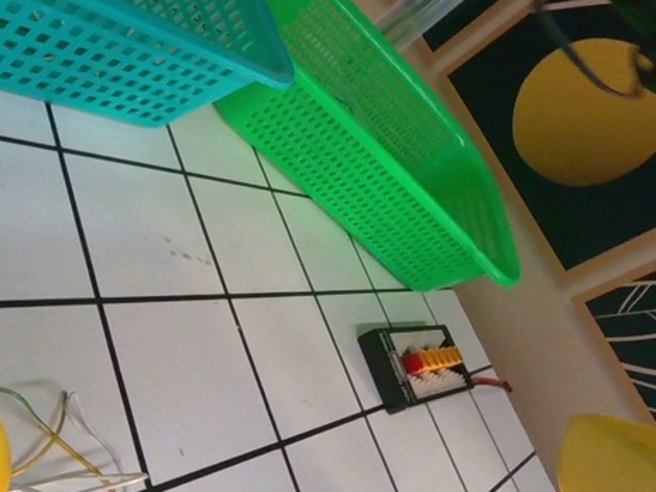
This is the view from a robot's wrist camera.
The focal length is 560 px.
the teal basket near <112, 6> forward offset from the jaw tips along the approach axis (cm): 20.4
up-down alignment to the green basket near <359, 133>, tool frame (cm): 4.7 down
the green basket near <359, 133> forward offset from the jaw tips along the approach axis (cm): 35.6
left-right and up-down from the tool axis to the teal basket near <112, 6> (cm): 7.6 to the left, 5.5 up
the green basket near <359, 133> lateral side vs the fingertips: right
